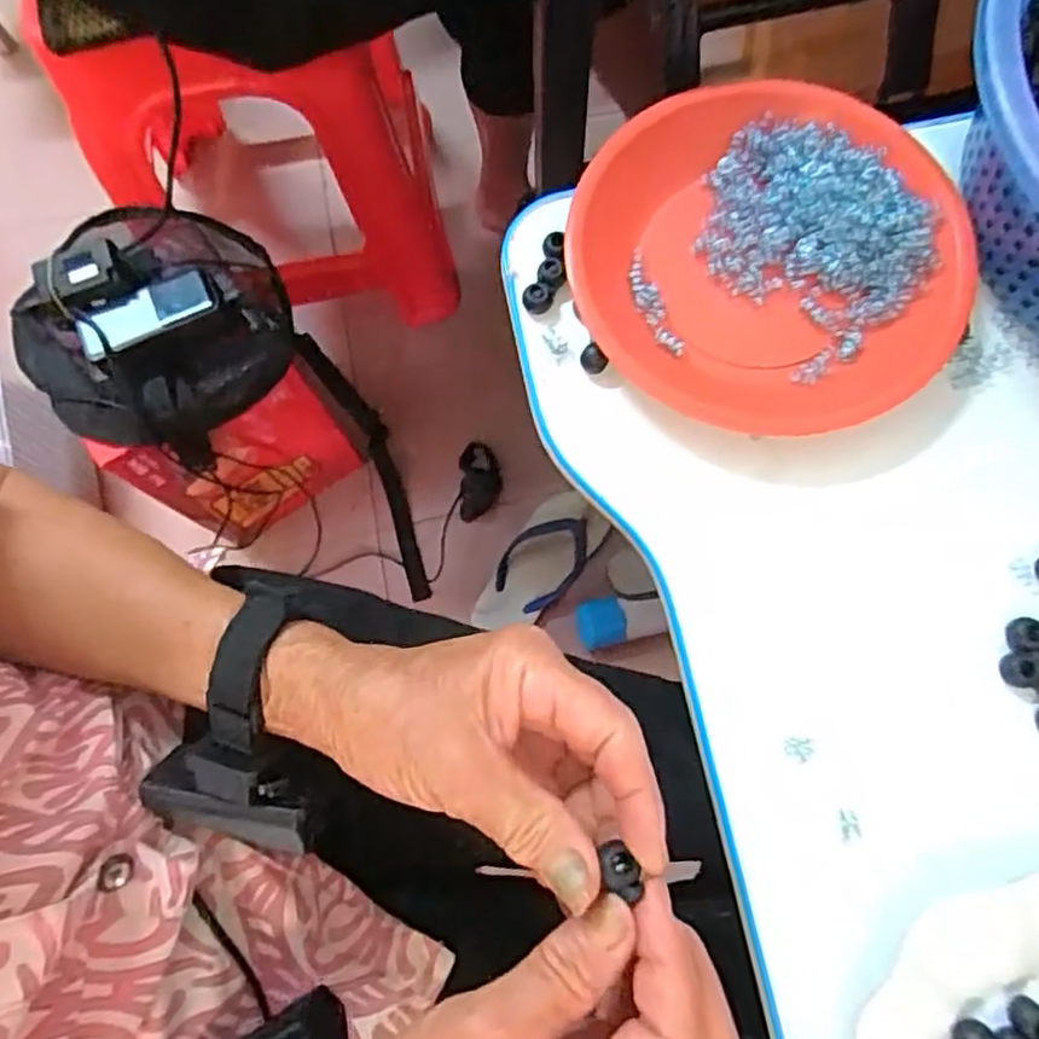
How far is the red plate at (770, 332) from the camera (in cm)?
39.2
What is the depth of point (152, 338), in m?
0.684
